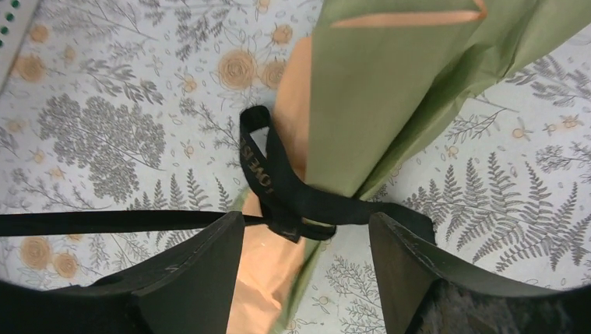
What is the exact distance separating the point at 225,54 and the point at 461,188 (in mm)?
258

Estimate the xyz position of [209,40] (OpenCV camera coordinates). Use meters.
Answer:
(-0.086, -0.127, 0.343)

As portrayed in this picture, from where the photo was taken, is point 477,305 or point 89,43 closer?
point 477,305

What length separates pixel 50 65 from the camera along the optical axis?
1.239 ft

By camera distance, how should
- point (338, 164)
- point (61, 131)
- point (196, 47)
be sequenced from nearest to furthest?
1. point (338, 164)
2. point (196, 47)
3. point (61, 131)

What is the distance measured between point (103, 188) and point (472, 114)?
14.72 inches

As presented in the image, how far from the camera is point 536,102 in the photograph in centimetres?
28.4

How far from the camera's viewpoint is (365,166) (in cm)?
24.7

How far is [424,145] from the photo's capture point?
11.23 inches

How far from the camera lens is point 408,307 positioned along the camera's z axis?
0.291 feet

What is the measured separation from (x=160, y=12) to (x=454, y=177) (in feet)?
1.09

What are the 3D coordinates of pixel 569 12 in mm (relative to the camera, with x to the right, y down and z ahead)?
(189, -107, 226)

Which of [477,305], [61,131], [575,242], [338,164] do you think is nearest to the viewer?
[477,305]

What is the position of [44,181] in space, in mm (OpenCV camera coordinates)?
(-276, 16, 378)

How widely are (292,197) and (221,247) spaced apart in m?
0.14

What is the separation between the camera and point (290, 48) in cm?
32.7

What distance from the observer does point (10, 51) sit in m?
0.37

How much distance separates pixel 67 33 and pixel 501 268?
497 millimetres

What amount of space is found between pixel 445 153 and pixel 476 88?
6.2cm

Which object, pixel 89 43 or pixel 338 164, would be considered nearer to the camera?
pixel 338 164

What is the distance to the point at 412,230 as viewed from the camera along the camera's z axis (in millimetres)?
287

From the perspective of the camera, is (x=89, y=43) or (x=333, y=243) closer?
(x=333, y=243)

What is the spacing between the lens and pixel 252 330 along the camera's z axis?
0.978ft
